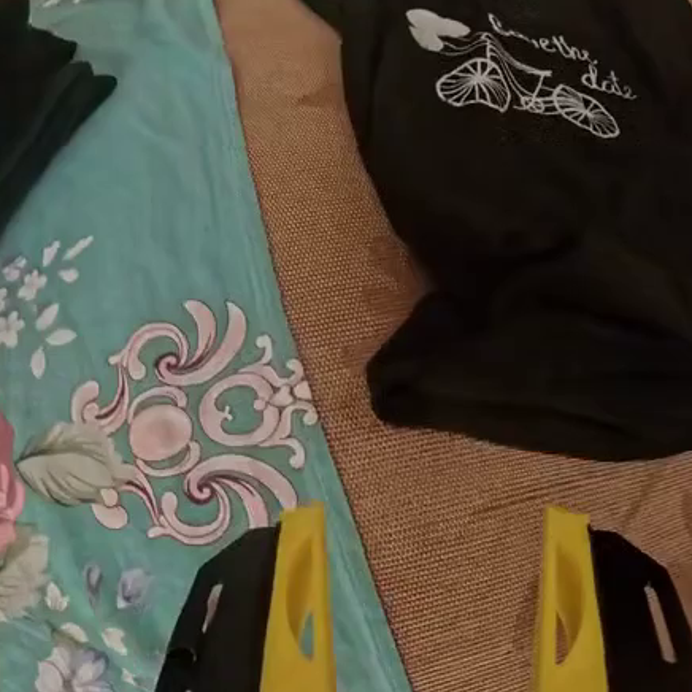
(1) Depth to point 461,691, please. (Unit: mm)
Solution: 164mm
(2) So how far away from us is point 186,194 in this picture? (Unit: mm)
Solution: 251mm
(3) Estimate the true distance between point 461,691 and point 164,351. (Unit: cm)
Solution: 22.1cm
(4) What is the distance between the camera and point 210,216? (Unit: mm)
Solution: 246mm
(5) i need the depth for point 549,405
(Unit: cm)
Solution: 21.1cm
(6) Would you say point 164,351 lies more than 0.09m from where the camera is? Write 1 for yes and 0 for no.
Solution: 1
